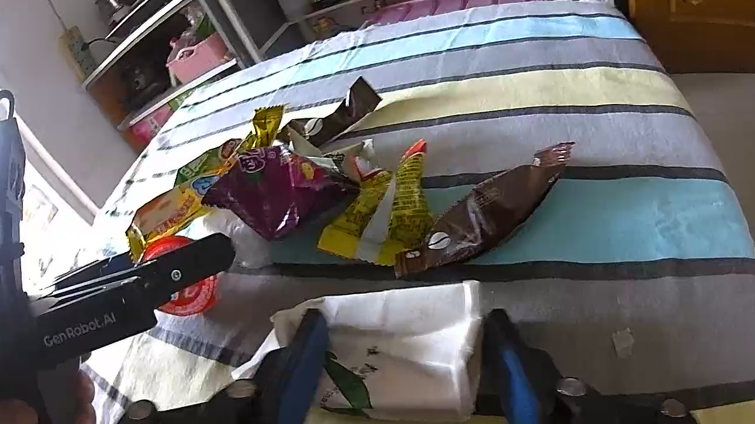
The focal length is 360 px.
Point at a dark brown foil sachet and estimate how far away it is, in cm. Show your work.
Pixel: (478, 222)
Opposite edges: (470, 191), (507, 235)
Span in pixels = sqrt((507 - 470)^2 + (235 - 191)^2) = 57 px
True span: about 2.3 cm
Depth = focal length * true span / span in pixels = 360 * 2.3 / 57 = 14.5 cm
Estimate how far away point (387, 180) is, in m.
0.15
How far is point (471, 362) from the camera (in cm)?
10.0
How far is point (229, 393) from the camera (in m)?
0.07
